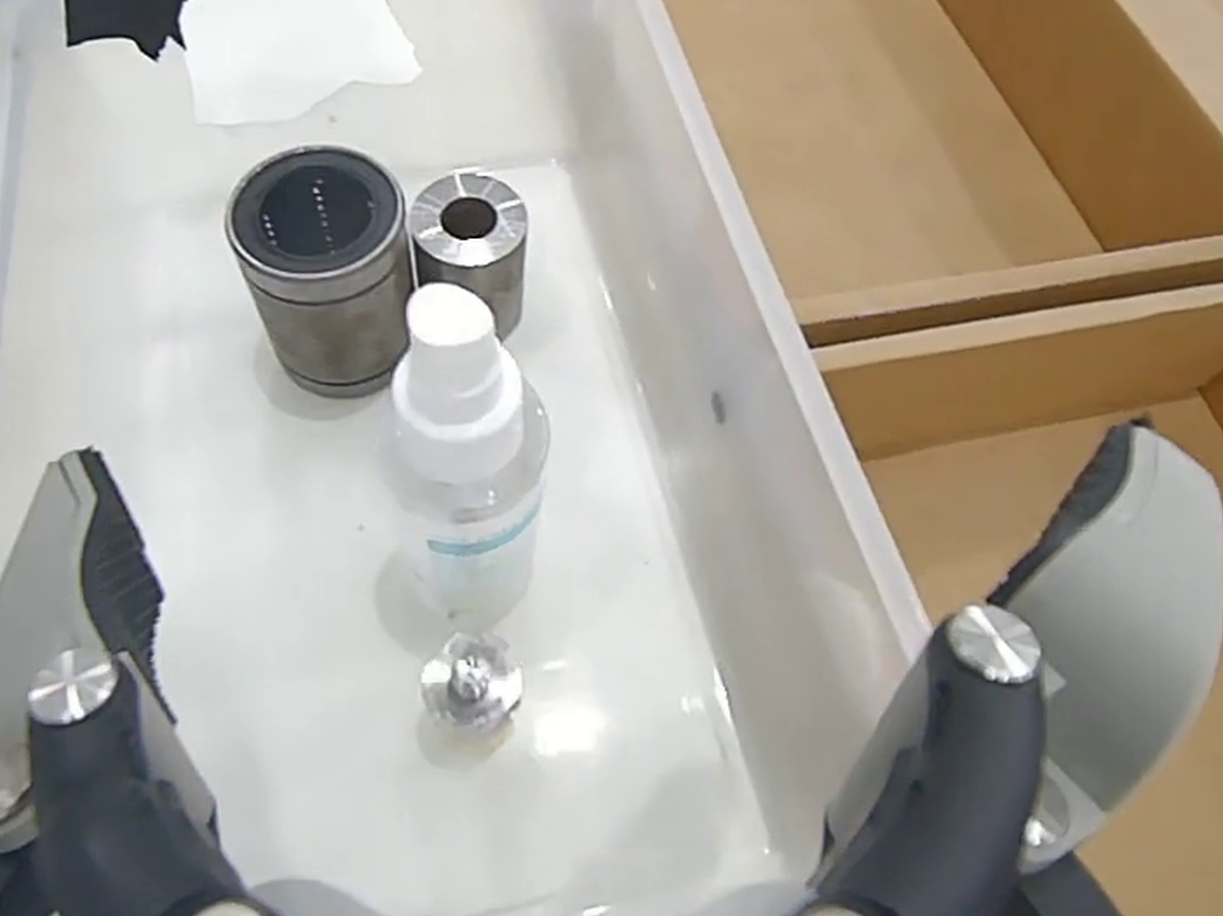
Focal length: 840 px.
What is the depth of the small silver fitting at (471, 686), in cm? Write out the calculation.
Real span ~ 2.7 cm
Edges: (451, 723), (498, 639)
Span in the image = sqrt((498 - 451)**2 + (723 - 639)**2) = 96 px
Depth = focal length * real span / span in the image = 840 * 2.7 / 96 = 23.6 cm
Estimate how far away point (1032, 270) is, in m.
0.252
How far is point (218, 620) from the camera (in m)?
0.254
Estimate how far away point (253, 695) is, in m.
0.245
